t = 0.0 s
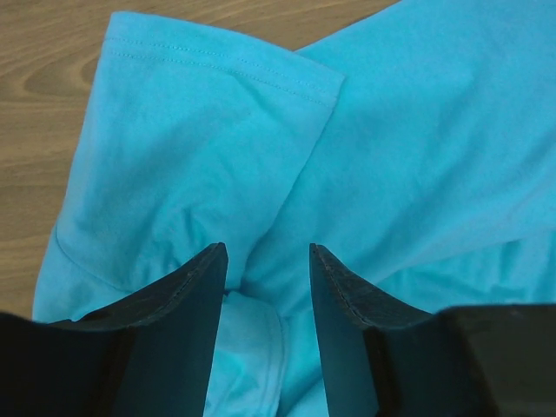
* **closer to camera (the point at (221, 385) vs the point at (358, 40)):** The point at (358, 40)
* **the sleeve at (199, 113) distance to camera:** 7.1 in
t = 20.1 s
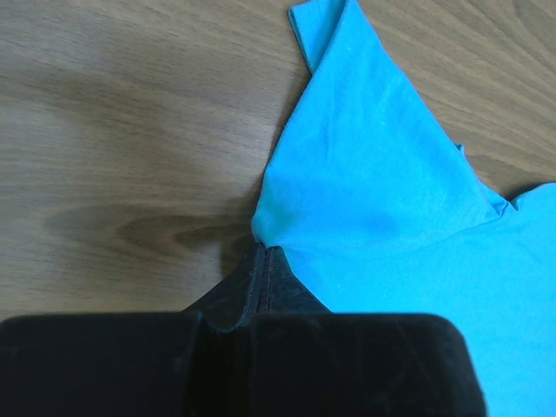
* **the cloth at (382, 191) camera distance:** 7.3 in
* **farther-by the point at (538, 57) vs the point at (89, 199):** 3.4 in
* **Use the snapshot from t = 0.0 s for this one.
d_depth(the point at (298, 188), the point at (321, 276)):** 3.2 in
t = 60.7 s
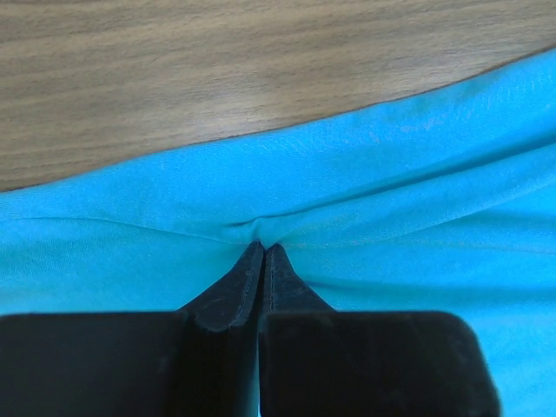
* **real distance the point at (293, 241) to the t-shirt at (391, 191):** 1.9 in
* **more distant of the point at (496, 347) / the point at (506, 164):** The point at (496, 347)
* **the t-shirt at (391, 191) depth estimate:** 5.7 in
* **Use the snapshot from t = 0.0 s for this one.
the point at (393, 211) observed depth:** 7.4 in
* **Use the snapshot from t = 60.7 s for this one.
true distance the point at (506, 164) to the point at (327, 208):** 3.0 in
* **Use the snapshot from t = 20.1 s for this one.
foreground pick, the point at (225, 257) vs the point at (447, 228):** The point at (225, 257)
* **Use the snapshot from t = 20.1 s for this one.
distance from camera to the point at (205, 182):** 6.0 in
